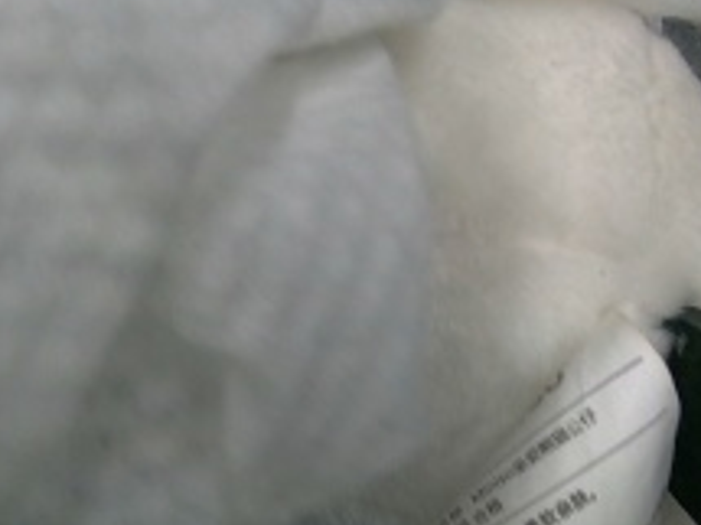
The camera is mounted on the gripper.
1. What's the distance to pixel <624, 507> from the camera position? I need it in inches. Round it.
3 inches.
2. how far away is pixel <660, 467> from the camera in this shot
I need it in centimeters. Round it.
8 centimeters.
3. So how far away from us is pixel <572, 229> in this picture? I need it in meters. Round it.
0.08 meters.
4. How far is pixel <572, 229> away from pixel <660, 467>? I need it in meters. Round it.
0.03 meters.
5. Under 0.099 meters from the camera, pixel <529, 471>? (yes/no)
Yes.
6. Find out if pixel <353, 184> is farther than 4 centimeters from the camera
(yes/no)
Yes.
